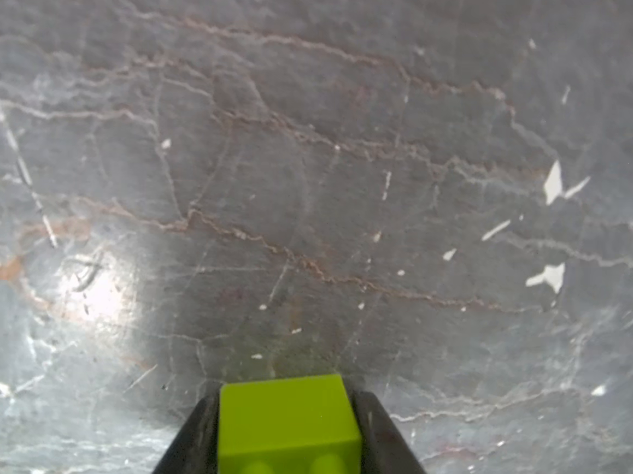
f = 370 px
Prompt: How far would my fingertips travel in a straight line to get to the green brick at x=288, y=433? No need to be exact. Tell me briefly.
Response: About 17 millimetres straight-line.

